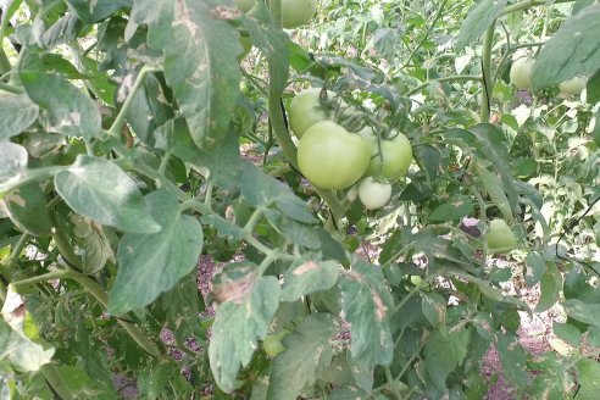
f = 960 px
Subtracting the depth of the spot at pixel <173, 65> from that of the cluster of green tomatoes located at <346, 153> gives sixteen centimetres.
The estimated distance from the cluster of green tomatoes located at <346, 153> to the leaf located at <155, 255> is twenty-three centimetres.
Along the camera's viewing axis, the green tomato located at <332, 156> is eighty-eight centimetres out.
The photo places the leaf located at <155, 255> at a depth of seventy-four centimetres.
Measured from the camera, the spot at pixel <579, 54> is eighty-three centimetres away.
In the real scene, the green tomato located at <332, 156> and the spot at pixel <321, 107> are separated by eight centimetres, point to point.
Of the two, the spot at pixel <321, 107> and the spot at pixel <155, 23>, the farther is the spot at pixel <321, 107>.
